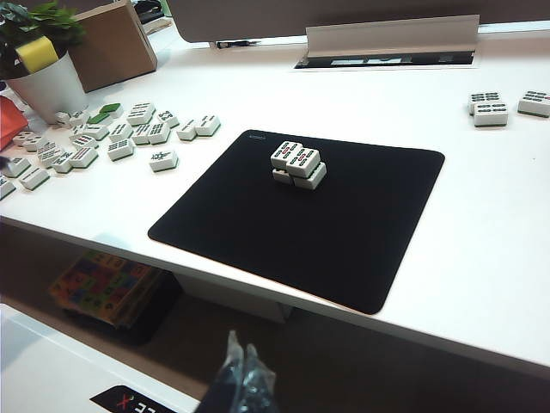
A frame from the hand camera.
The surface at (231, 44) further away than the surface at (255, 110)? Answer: yep
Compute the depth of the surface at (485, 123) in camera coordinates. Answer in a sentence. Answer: The distance between the lens and the surface at (485, 123) is 0.589 m.
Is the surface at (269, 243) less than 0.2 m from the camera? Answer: nope
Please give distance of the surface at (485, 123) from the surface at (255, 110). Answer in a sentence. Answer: The Euclidean distance from the surface at (485, 123) to the surface at (255, 110) measures 0.423 m.
